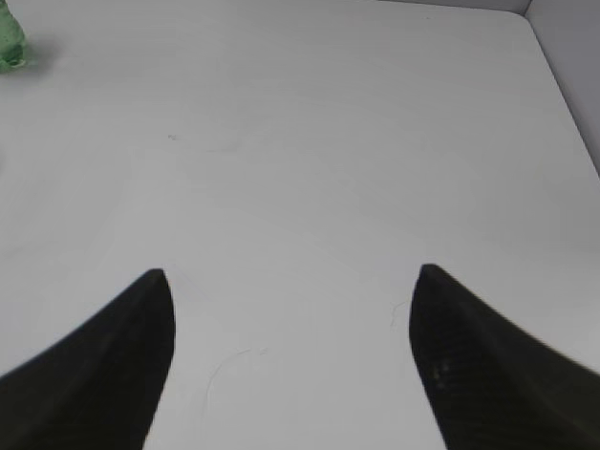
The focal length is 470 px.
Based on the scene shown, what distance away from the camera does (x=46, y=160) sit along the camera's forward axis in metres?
0.419

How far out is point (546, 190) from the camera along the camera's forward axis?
421 millimetres

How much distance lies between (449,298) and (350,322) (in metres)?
0.247

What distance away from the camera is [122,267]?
360 millimetres

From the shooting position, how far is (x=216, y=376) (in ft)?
1.035

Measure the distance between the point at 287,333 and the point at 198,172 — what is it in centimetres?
17.0

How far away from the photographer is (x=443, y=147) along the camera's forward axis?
17.63 inches

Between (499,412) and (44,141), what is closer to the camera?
(499,412)

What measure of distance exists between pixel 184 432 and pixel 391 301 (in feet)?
0.543

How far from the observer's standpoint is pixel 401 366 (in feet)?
1.064

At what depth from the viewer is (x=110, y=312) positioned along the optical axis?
0.096m

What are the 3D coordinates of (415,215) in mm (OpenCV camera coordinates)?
(98, -8, 399)

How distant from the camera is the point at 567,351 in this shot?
1.100ft

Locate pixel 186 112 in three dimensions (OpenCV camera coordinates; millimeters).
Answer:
(-112, -112, 463)

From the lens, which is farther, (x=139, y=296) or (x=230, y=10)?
(x=230, y=10)

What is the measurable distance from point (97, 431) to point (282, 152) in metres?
0.372

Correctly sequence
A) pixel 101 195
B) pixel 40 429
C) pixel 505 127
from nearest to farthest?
pixel 40 429 < pixel 101 195 < pixel 505 127

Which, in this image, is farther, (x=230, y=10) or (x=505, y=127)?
(x=230, y=10)

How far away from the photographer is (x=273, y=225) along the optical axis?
38.8cm

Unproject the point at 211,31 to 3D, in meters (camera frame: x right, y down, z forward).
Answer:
(-0.104, -0.228, 0.546)

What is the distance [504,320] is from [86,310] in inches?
12.42

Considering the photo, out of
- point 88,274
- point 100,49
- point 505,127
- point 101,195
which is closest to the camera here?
point 88,274

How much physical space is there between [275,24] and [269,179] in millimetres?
248
